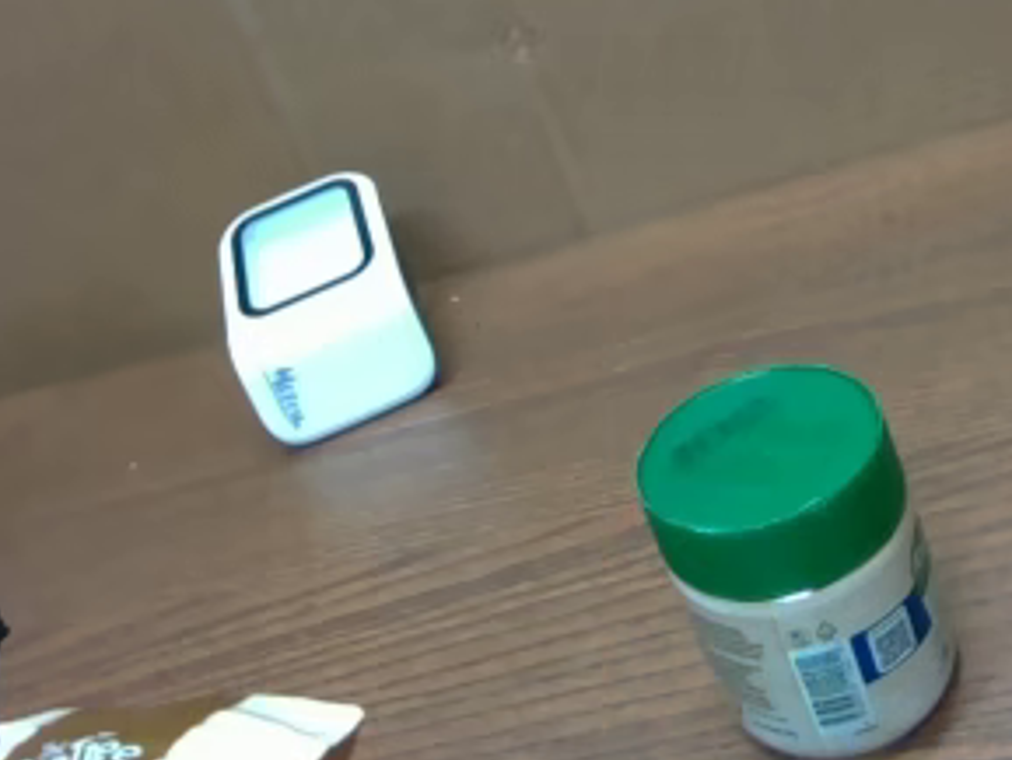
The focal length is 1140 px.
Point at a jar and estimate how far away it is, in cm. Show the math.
Location: (768, 474)
Endpoints: (733, 381), (868, 749)
Span in pixels = √((868 − 733)² + (749 − 381)²) = 392 px
Physical span ≈ 9.9 cm
Depth = focal length × physical span / span in pixels = 1140 × 9.9 / 392 = 28.8 cm
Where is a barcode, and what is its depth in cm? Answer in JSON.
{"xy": [831, 684], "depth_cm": 27.9}
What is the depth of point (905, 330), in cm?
46.2
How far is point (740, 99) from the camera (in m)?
0.615
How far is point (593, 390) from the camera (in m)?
0.510
